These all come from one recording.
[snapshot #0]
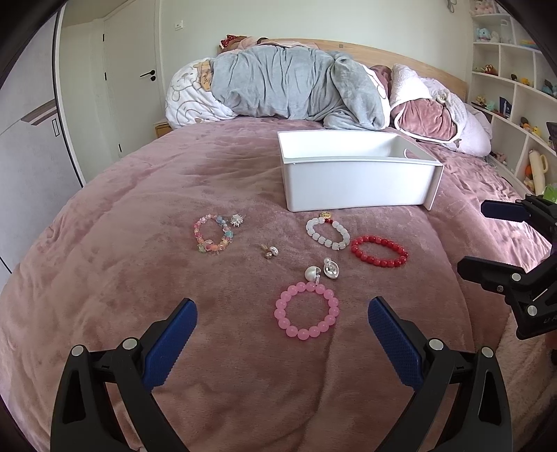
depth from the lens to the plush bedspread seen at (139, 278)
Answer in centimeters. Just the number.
24.2
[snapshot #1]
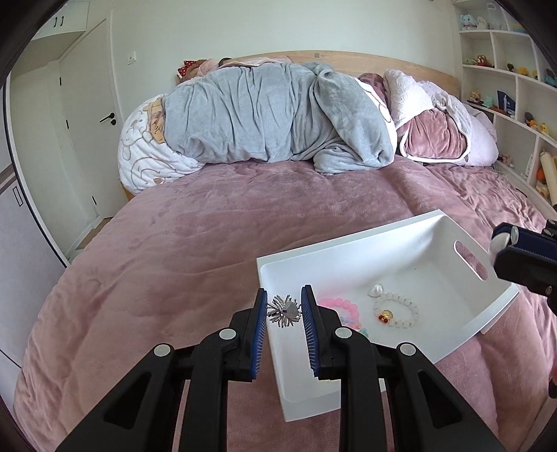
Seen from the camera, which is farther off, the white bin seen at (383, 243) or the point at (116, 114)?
point at (116, 114)
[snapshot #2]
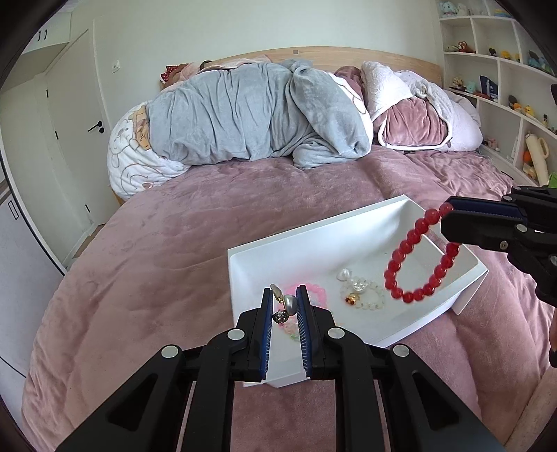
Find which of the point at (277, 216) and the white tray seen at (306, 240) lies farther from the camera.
point at (277, 216)
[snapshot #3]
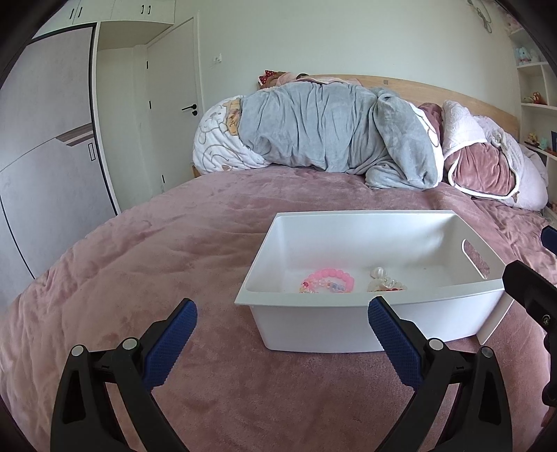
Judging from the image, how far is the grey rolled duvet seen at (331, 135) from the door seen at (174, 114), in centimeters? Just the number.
180.1
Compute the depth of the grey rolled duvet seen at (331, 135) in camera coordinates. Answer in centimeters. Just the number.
75.4
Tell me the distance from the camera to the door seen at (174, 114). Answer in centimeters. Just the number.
169.8
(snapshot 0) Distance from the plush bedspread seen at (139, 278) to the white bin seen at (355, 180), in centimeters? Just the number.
35.3
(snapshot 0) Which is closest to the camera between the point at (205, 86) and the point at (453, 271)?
point at (453, 271)
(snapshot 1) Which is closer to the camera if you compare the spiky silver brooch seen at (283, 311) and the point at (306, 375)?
spiky silver brooch seen at (283, 311)
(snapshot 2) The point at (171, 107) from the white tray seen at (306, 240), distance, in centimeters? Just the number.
75.5
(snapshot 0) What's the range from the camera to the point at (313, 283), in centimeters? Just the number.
25.1
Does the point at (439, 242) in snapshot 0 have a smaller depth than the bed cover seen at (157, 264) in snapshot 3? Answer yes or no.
Yes.
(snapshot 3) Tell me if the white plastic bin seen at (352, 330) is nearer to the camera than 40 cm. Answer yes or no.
Yes.
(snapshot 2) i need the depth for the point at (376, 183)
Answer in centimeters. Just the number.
50.4
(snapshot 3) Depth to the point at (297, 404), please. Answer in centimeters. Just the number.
16.2
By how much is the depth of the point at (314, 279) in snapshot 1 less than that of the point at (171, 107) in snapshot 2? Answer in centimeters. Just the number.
34.6
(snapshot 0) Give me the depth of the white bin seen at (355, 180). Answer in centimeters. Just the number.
31.8
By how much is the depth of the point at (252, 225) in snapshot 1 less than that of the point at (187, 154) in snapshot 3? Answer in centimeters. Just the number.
141.4
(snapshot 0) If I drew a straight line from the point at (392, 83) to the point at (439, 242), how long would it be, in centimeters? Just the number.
92.7
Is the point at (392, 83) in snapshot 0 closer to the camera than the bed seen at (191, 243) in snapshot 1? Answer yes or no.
No.
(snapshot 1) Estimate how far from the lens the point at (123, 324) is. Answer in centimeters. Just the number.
26.9
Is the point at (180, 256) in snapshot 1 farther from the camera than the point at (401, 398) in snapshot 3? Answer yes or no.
Yes.
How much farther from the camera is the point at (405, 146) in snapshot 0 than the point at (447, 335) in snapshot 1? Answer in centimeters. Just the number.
18.1
